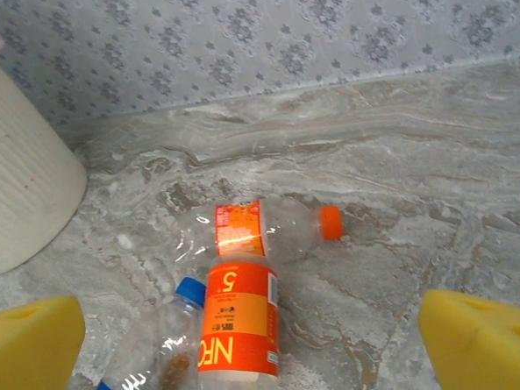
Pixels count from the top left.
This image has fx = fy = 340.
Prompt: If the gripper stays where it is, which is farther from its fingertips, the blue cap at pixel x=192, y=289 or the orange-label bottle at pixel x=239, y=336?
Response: the blue cap

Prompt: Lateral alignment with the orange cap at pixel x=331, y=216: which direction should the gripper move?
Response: right

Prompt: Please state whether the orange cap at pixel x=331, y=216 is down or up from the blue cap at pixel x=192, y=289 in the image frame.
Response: up

